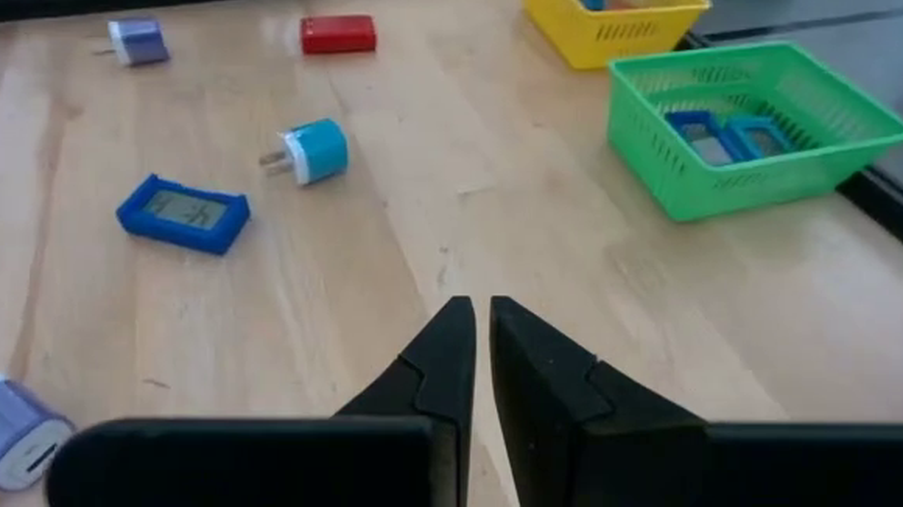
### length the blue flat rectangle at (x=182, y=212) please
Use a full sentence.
Measured along its longest side, the blue flat rectangle at (x=182, y=212) is about 67 mm.

